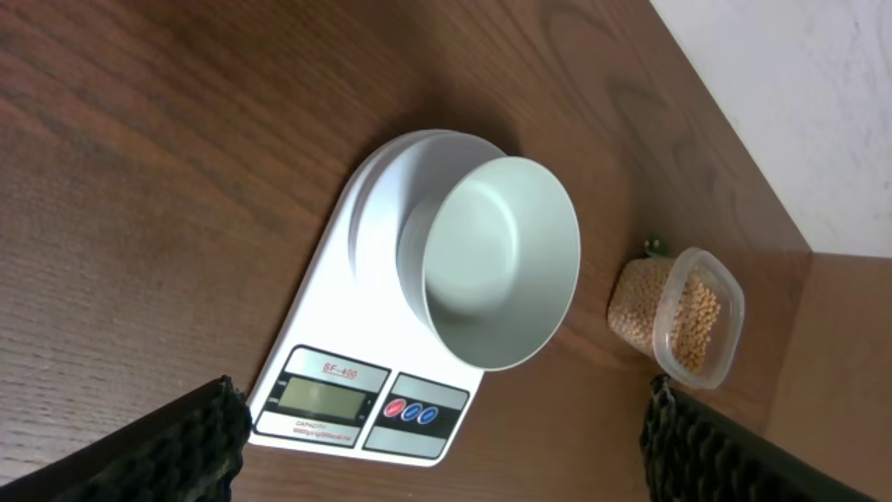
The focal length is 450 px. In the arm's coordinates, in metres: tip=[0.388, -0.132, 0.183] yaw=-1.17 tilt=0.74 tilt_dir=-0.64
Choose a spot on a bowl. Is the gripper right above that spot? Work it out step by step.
Bowl: pixel (502, 258)
Spot straight below the gripper: (228, 283)
Offset right in the image ≈ 0.162 m
Offset up in the image ≈ 0.007 m
Image right, in the arm's axes = (cos(yaw), sin(yaw)) = (cos(-1.17), sin(-1.17)) = (0.390, -0.921)
Image up, in the arm's axes = (-sin(yaw), cos(yaw)) = (0.921, 0.390)
Move = offset right × image right + offset up × image up = 0.162 × (0.390, -0.921) + 0.007 × (0.921, 0.390) = (0.070, -0.146) m
Target = tip + move = (0.388, -0.132) + (0.070, -0.146) = (0.458, -0.278) m
Distance to move = √(0.070² + (-0.146)²) = 0.162 m
Lined up (within 0.02 m)? 0.162 ≥ 0.02, so no
